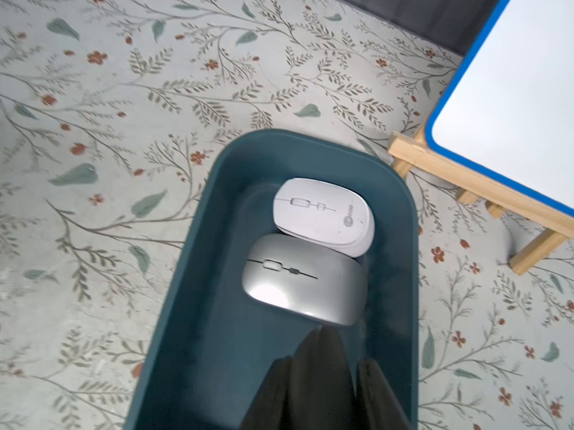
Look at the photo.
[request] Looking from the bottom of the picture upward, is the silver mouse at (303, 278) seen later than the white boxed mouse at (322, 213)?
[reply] no
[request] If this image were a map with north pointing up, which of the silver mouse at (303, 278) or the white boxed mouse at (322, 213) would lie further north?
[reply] the white boxed mouse
